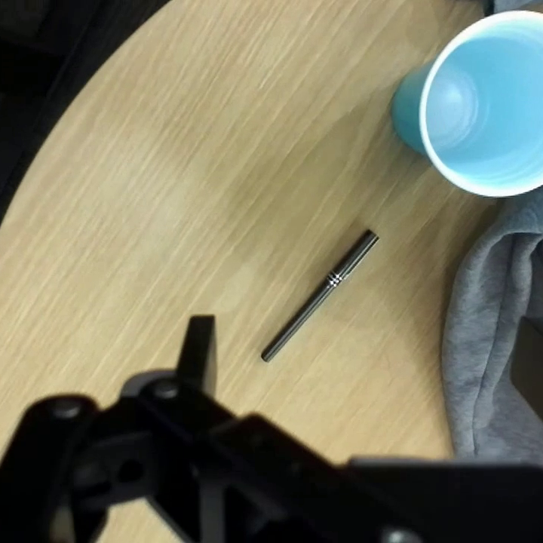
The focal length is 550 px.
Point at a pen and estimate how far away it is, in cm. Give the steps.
Location: (354, 257)
Opposite edges: (263, 360), (374, 233)
Span in the image = sqrt((374 - 263)^2 + (360 - 233)^2) = 169 px
Actual span: about 13.5 cm
Depth = focal length * actual span / span in the image = 550 * 13.5 / 169 = 43.9 cm
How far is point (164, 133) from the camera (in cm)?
40.4
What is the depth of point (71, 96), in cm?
108.5
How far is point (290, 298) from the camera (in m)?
0.446
